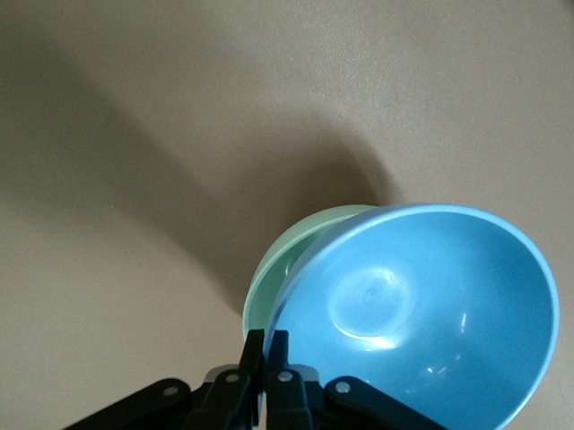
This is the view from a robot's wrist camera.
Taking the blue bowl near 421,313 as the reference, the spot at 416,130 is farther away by 3.4 centimeters.
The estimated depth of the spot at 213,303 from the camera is 25.7 centimeters.
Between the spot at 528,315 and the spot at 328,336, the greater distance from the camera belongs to the spot at 328,336.
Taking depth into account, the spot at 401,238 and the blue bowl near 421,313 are 4.5 centimeters apart.
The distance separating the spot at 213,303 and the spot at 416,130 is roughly 18.4 centimeters.
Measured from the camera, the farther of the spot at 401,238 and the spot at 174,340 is the spot at 174,340.
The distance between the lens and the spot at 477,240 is 15.0 centimeters.
